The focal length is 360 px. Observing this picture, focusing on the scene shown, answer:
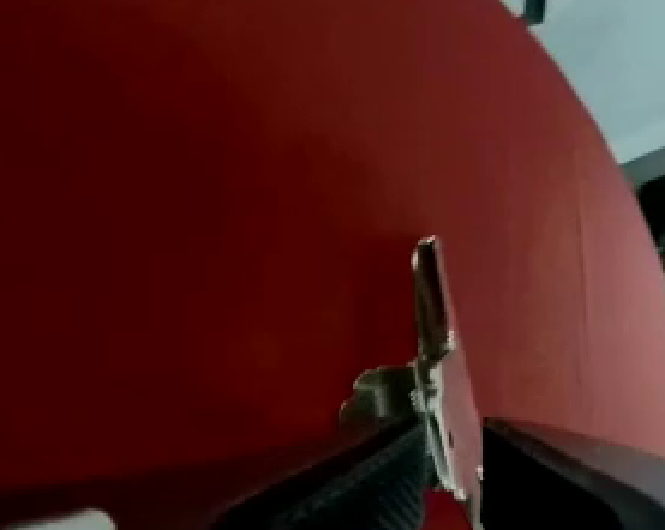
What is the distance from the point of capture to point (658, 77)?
53.7 centimetres

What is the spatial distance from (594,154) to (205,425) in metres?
0.54

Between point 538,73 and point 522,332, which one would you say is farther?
point 538,73

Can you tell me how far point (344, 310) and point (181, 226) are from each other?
76 mm

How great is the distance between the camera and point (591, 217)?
13.62 inches

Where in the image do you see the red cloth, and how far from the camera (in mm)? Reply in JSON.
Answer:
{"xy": [147, 121], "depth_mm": 146}

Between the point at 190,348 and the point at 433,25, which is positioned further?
the point at 433,25

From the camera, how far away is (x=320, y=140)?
0.18 meters

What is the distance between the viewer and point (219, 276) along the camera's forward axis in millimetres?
146

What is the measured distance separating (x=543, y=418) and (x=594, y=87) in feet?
2.78

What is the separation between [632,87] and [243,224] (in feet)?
3.03

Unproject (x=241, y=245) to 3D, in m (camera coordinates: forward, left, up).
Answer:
(0.154, 0.037, 0.008)

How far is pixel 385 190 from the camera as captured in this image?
0.647 ft

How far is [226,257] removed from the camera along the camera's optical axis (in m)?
0.15

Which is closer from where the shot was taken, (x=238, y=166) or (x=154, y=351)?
(x=154, y=351)

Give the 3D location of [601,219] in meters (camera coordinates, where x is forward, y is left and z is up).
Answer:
(0.363, -0.327, 0.057)

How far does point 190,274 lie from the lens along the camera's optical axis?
14.2 centimetres

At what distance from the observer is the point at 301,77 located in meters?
0.19
